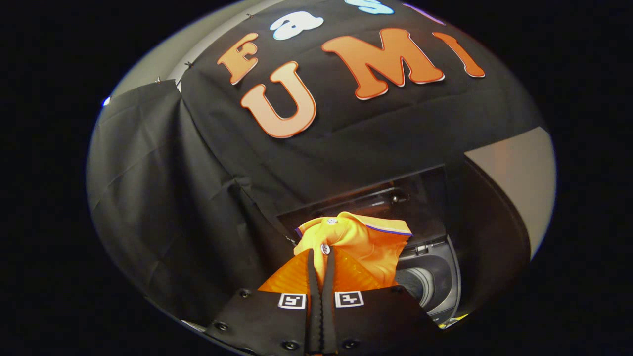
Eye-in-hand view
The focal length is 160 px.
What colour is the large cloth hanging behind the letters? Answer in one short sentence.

The large cloth is black.

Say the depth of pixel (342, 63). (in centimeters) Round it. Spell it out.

Forty-two centimetres.

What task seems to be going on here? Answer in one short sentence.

The gripper seems to be handling a piece of fabric by a dark opening.

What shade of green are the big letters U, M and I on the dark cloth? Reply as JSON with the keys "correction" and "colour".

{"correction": "The big letters are not green.", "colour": "orange"}

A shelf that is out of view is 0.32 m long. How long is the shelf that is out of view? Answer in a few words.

0.32 m long

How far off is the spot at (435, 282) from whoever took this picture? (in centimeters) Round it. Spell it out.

Twenty-five centimetres.

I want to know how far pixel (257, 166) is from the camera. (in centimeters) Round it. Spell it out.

Eighty centimetres.

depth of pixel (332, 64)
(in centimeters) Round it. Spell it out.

Forty-three centimetres.

